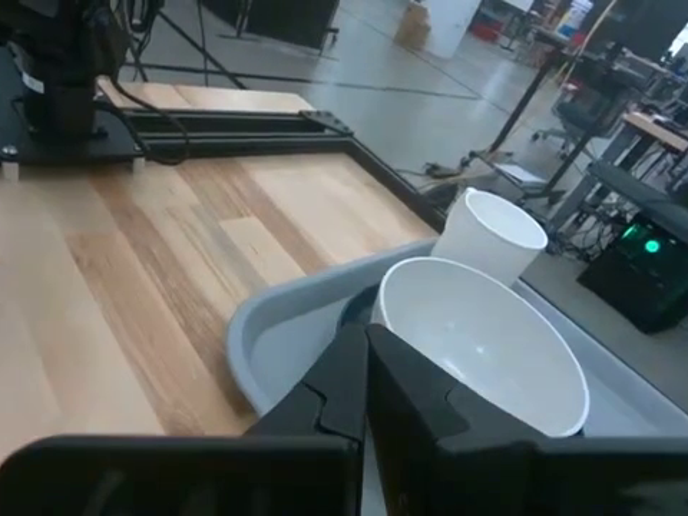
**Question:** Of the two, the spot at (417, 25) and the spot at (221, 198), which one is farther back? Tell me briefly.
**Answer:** The spot at (417, 25) is deeper.

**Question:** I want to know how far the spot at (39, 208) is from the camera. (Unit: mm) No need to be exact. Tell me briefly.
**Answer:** The spot at (39, 208) sits about 348mm away.

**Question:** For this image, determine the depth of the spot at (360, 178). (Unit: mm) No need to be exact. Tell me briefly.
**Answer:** I'd say 616mm.

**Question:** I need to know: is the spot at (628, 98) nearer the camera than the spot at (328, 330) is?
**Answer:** no

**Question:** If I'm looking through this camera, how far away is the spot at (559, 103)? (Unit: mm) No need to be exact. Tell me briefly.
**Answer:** Somewhere near 3336mm.

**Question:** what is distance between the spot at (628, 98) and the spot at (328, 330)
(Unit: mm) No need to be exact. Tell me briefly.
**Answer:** Roughly 3213mm.

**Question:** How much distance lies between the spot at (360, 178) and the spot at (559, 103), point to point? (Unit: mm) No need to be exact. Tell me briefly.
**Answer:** Around 3243mm, point to point.

